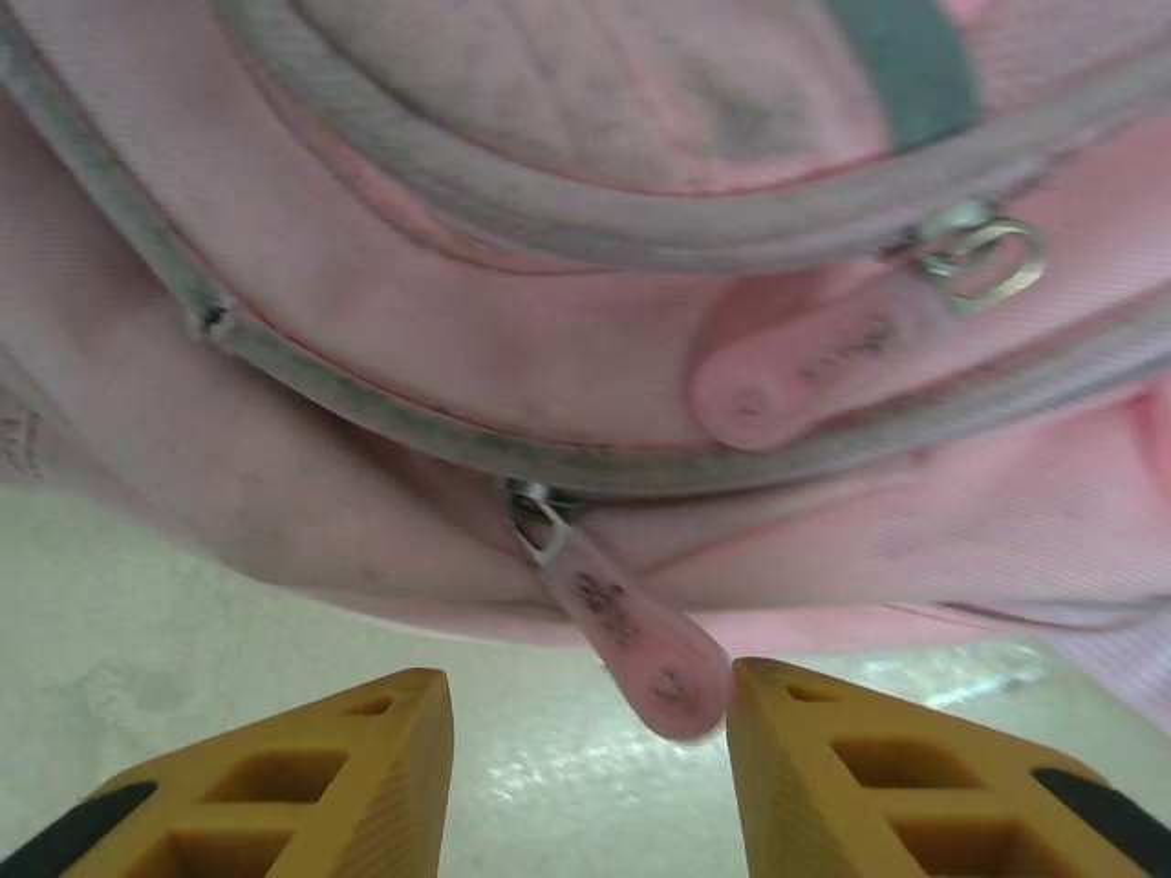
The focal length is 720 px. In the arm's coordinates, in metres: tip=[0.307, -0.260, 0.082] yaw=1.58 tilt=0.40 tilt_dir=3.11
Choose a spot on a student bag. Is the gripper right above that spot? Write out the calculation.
Student bag: pixel (460, 366)
Going straight down, the gripper lands at: (582, 652)
Error right in the picture ~ -0.016 m
Error up in the picture ~ 0.043 m
Picture right, in the arm's axes = (cos(yaw), sin(yaw)) = (cos(1.58), sin(1.58)) = (-0.009, 1.000)
Picture up, in the arm's axes = (-sin(yaw), cos(yaw)) = (-1.000, -0.009)
Move = error right * picture right + error up * picture up = -0.016 * (-0.009, 1.000) + 0.043 * (-1.000, -0.009) = (-0.043, -0.016) m
Goal = tip + move = (0.307, -0.260) + (-0.043, -0.016) = (0.264, -0.276) m
Length of the move = sqrt((-0.043)**2 + (-0.016)**2) = 0.046 m
Lined up (within 0.02 m)? 0.046 >= 0.02, so no
